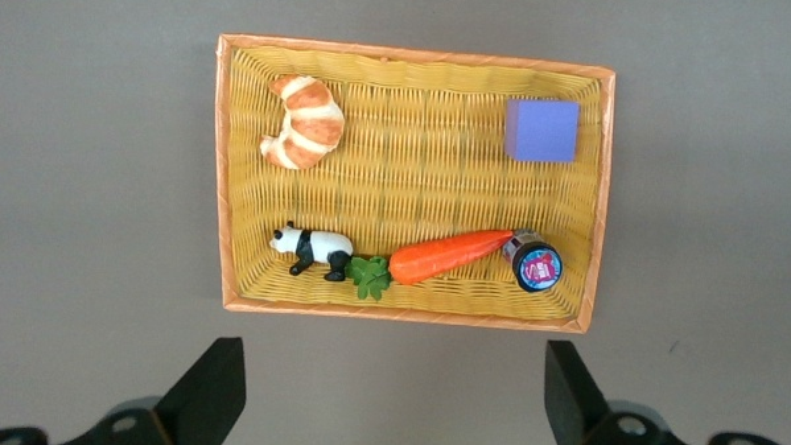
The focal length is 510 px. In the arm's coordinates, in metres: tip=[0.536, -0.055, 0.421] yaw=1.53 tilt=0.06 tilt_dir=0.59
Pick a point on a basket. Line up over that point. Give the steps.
Basket: at (420, 171)
Going straight down, the gripper lands at: (405, 183)
Error right in the image ≈ 0.017 m
Error up in the image ≈ 0.014 m
Image right, in the arm's axes = (cos(yaw), sin(yaw)) = (cos(1.53), sin(1.53)) = (0.041, 0.999)
Image up, in the arm's axes = (-sin(yaw), cos(yaw)) = (-0.999, 0.041)
Move = error right × image right + error up × image up = 0.017 × (0.041, 0.999) + 0.014 × (-0.999, 0.041) = (-0.013, 0.018) m
Target = tip + move = (0.536, -0.055) + (-0.013, 0.018) = (0.523, -0.037) m
Distance to move = √((-0.013)² + 0.018²) = 0.022 m
Lined up already (within 0.02 m)? 0.022 ≥ 0.02, so no
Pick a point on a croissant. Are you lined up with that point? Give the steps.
Croissant: at (312, 124)
Going straight down, the gripper lands at: (405, 183)
Error right in the image ≈ -0.092 m
Error up in the image ≈ 0.069 m
Image right, in the arm's axes = (cos(yaw), sin(yaw)) = (cos(1.53), sin(1.53)) = (0.041, 0.999)
Image up, in the arm's axes = (-sin(yaw), cos(yaw)) = (-0.999, 0.041)
Move = error right × image right + error up × image up = -0.092 × (0.041, 0.999) + 0.069 × (-0.999, 0.041) = (-0.073, -0.089) m
Target = tip + move = (0.536, -0.055) + (-0.073, -0.089) = (0.463, -0.144) m
Distance to move = √((-0.073)² + (-0.089)²) = 0.115 m
Lined up (within 0.02 m)? 0.115 ≥ 0.02, so no
